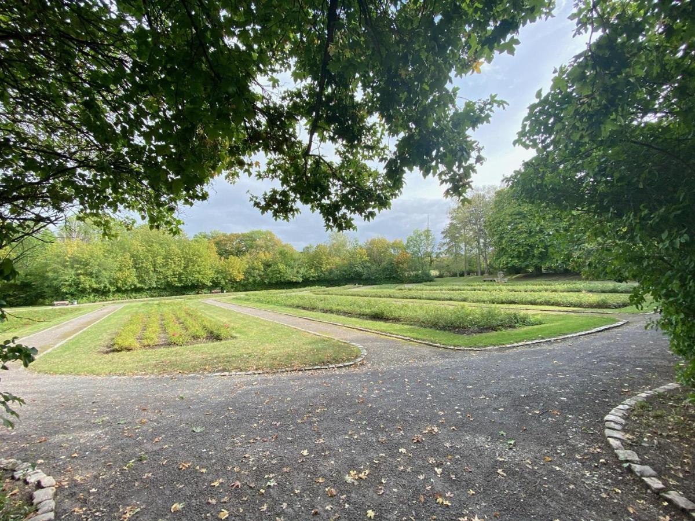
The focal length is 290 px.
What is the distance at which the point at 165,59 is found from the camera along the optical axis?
90.8 inches

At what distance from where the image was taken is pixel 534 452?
3.27 metres

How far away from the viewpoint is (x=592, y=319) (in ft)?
34.4

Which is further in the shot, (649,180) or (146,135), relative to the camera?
(649,180)

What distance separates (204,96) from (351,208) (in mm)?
2600

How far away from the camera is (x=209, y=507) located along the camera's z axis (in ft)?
8.70

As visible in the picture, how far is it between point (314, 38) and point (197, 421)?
17.7 feet

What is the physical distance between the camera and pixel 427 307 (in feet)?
45.5

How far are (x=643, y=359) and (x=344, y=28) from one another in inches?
330

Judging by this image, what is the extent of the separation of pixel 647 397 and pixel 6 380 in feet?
42.5

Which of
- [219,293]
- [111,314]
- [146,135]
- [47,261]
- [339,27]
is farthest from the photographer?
[219,293]

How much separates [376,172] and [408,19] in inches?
85.6

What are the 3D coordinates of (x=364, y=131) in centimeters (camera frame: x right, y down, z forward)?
(24, -188, 424)

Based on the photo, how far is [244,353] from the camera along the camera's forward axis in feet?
27.4

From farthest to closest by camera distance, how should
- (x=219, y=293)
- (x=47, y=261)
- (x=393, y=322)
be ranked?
(x=219, y=293) > (x=47, y=261) > (x=393, y=322)

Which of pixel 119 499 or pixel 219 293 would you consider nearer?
pixel 119 499

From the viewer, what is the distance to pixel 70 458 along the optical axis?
11.5ft

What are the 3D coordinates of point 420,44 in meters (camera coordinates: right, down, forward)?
(0.68, -2.01, 2.72)

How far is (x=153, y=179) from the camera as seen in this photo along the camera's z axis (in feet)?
8.01

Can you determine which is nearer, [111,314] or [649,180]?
[649,180]

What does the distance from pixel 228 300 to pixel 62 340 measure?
20195 millimetres

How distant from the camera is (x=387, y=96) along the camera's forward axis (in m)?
3.06

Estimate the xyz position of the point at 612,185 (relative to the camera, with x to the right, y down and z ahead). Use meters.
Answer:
(3.06, -0.86, 3.37)
